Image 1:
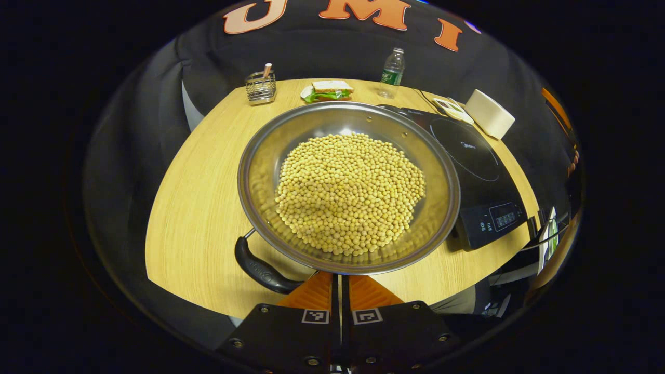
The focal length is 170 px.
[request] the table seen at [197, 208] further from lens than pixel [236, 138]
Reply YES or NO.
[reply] NO
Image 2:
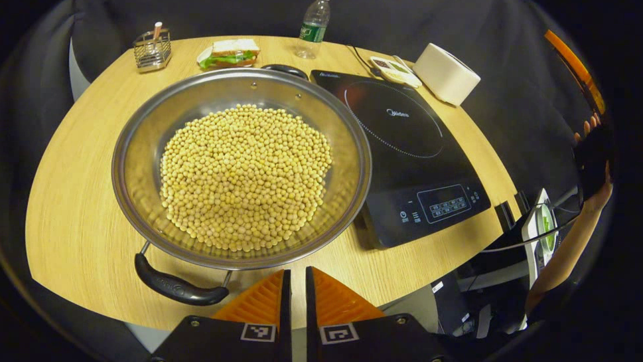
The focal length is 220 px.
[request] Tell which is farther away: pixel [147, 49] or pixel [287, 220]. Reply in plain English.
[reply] From the camera's viewpoint, the farther of pixel [147, 49] and pixel [287, 220] is pixel [147, 49].
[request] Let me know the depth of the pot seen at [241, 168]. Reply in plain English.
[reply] In this image, the depth of the pot seen at [241, 168] is roughly 226 millimetres.
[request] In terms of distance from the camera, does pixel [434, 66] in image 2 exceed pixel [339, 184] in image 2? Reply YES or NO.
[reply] YES
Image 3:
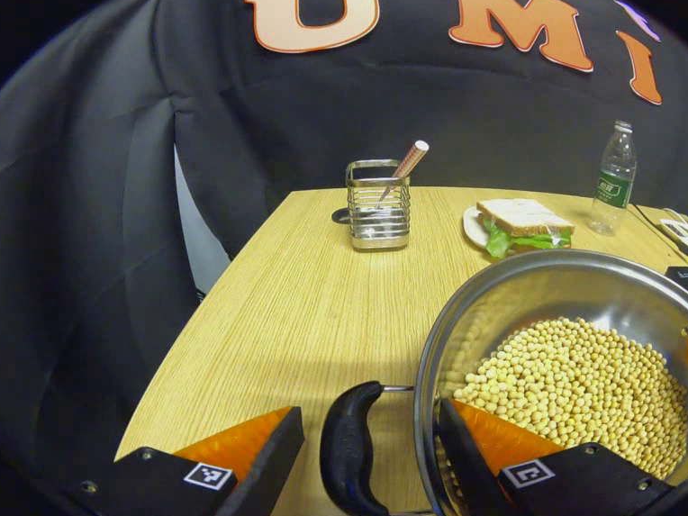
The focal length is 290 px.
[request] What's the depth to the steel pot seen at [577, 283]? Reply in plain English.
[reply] The steel pot seen at [577, 283] has a depth from the camera of 189 millimetres.
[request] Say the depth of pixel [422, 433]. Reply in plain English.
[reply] From the lens, pixel [422, 433] is about 99 millimetres away.
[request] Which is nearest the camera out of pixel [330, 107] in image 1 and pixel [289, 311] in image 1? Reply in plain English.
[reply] Between pixel [289, 311] in image 1 and pixel [330, 107] in image 1, the nearer to the camera turns out to be pixel [289, 311] in image 1.
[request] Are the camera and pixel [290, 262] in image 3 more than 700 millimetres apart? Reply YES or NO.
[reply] NO
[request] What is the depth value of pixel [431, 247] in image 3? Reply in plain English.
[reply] The camera sees pixel [431, 247] in image 3 at a depth of 351 millimetres.
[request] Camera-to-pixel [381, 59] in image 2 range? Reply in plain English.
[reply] The depth of pixel [381, 59] in image 2 is 596 millimetres.
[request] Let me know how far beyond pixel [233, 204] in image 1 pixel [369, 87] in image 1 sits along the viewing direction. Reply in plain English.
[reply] The difference in camera distance, pixel [369, 87] in image 1 minus pixel [233, 204] in image 1, is 312 millimetres.
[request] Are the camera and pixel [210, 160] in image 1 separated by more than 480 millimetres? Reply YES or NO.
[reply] NO
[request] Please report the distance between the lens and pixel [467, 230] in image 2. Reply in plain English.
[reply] Pixel [467, 230] in image 2 has a depth from the camera of 296 millimetres.
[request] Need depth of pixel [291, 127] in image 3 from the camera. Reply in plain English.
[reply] The camera depth at pixel [291, 127] in image 3 is 625 millimetres.
